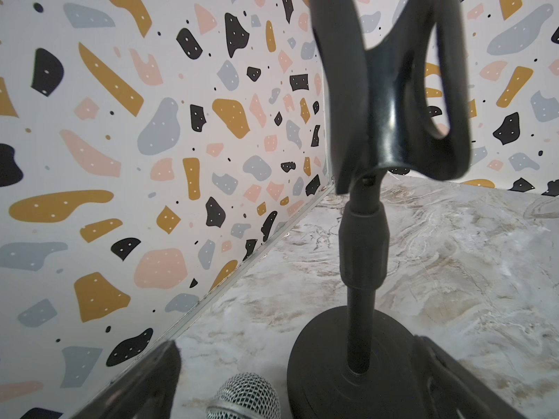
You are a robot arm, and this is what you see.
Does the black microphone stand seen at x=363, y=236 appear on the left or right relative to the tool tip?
Right.

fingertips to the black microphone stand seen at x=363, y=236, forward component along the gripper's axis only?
Approximately 0.030 m.

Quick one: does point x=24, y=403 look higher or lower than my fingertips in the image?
Lower.

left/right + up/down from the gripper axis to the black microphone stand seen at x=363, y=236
Right 0.031 m, then up 0.032 m.

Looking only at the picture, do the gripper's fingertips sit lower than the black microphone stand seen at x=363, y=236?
Yes.

